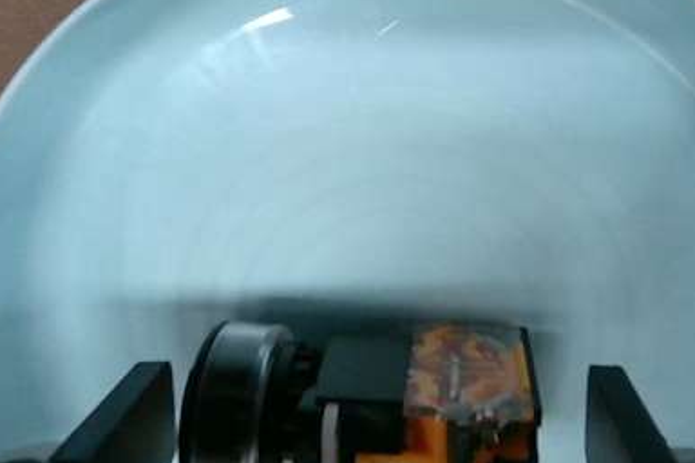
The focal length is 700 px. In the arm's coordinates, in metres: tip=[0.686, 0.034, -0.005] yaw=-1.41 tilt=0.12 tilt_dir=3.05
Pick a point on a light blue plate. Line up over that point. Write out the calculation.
Light blue plate: at (348, 113)
Going straight down, the gripper lands at: (379, 402)
Error right in the image ≈ -0.003 m
Error up in the image ≈ 0.070 m
Image right, in the arm's axes = (cos(yaw), sin(yaw)) = (cos(-1.41), sin(-1.41)) = (0.160, -0.987)
Image up, in the arm's axes = (-sin(yaw), cos(yaw)) = (0.987, 0.160)
Move = error right · image right + error up · image up = -0.003 · (0.160, -0.987) + 0.070 · (0.987, 0.160) = (0.069, 0.014) m
Target = tip + move = (0.686, 0.034) + (0.069, 0.014) = (0.755, 0.048) m
Distance to move = √(0.069² + 0.014²) = 0.070 m
Lined up already (within 0.02 m)? 0.070 ≥ 0.02, so no
